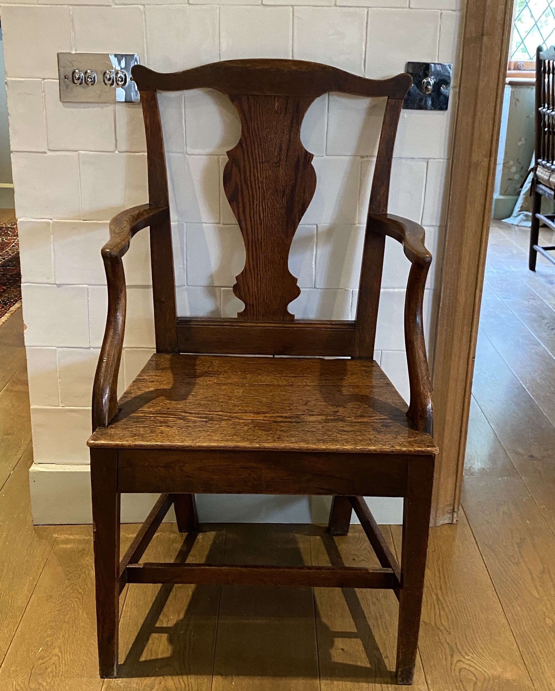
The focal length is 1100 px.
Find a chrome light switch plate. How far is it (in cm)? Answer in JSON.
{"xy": [97, 77], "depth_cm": 205.1}
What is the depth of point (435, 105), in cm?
208.2
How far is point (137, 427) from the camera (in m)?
1.789
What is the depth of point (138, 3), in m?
2.018
